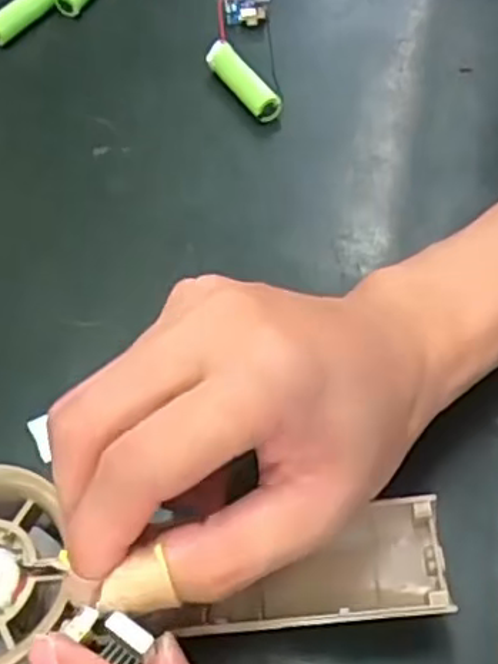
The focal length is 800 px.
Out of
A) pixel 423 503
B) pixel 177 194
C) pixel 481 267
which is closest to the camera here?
pixel 423 503

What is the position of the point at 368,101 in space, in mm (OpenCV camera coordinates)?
(59, -113, 385)

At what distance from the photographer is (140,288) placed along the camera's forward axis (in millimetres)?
333

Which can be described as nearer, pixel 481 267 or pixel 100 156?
pixel 481 267

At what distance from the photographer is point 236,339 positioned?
0.651 ft

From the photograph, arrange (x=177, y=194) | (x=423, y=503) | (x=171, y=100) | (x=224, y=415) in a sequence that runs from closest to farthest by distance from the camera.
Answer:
(x=224, y=415) → (x=423, y=503) → (x=177, y=194) → (x=171, y=100)

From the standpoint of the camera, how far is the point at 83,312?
1.087 ft

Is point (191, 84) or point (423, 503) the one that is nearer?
point (423, 503)

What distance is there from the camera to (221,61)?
38.8 centimetres

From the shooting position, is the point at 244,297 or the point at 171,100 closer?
the point at 244,297

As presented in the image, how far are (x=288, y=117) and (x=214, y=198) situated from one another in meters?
0.060

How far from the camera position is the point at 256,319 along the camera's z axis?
0.667ft

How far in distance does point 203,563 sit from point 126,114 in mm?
259

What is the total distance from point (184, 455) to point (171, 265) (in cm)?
15.8

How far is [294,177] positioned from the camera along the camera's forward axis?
1.191ft

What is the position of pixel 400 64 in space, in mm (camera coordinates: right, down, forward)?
(77, -136, 395)

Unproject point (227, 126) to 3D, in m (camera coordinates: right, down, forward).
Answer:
(-0.010, -0.101, 0.389)

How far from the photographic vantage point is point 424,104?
0.380m

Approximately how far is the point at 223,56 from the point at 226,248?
0.110 meters

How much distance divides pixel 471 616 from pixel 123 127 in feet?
0.866

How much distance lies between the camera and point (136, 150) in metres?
0.380

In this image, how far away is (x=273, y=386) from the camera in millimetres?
193

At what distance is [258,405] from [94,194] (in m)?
0.208
